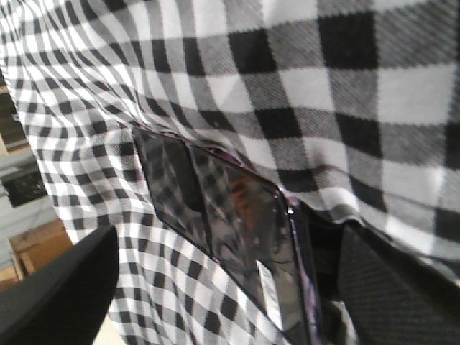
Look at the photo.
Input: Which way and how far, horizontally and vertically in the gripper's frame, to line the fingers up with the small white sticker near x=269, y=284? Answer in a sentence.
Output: Move 0.02 m right and 0.03 m down.
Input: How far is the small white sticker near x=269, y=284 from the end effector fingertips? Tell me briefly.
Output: approx 0.04 m
